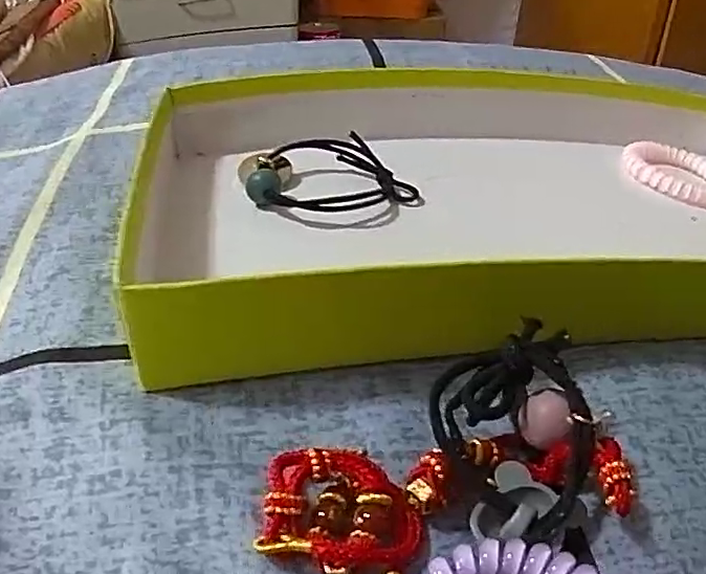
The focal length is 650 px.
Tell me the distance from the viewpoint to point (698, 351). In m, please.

0.18

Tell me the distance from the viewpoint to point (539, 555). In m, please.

0.12

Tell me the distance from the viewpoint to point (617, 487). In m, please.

0.12

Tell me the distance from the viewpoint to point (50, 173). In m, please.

0.27

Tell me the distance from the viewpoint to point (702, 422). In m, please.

0.16

